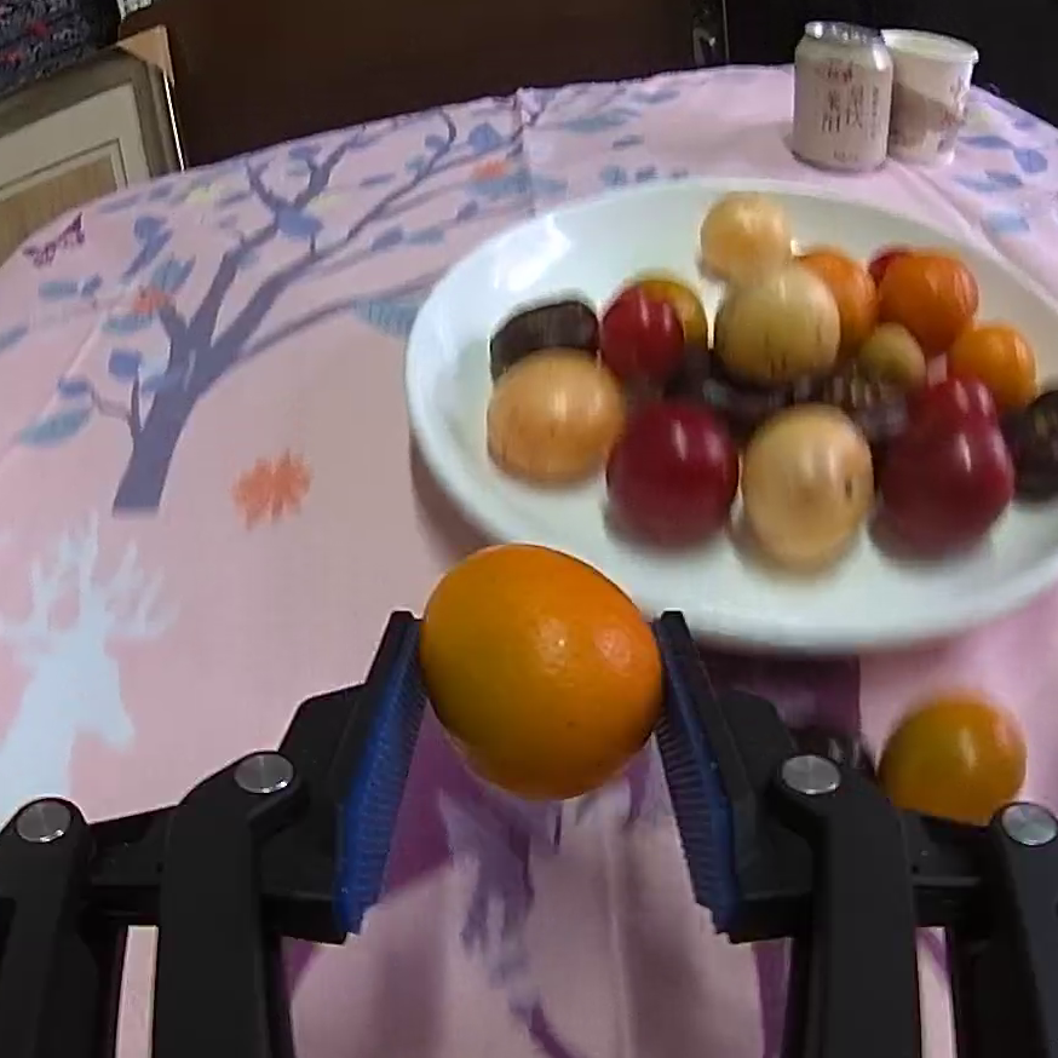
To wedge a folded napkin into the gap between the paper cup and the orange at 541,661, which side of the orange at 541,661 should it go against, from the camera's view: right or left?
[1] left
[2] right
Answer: [2] right
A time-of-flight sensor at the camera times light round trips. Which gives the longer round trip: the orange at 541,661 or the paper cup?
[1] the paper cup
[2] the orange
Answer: [1] the paper cup
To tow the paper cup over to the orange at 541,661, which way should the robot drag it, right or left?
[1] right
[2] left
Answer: [2] left
